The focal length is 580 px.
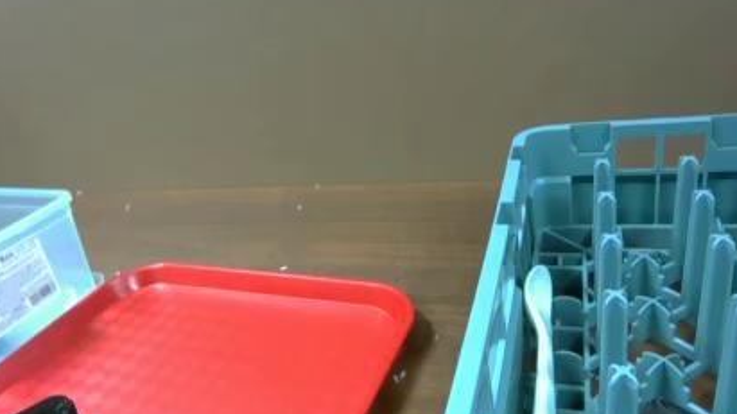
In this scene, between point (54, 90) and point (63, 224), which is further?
point (54, 90)

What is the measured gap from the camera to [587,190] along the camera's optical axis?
1.469 feet

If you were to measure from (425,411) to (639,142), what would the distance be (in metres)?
0.25

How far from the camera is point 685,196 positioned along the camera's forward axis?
15.22 inches

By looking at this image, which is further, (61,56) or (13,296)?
(61,56)

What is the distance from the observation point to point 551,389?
28.6 centimetres

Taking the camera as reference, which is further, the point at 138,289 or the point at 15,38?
the point at 15,38

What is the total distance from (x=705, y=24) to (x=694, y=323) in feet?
0.95

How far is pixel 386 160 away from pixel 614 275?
369mm

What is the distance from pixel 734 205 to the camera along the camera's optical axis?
0.42m

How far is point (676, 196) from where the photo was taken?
0.40 meters

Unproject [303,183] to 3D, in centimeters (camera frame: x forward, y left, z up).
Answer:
(69.6, 7.7, 2.8)

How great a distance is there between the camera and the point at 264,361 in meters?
0.41

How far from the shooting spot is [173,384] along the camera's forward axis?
1.311ft

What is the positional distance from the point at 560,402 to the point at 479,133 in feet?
1.15

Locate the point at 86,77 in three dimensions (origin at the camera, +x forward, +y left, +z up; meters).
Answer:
(0.719, 0.351, 0.161)

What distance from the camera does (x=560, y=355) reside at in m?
0.31

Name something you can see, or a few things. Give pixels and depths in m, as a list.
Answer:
- white spoon (540,386): 0.288 m
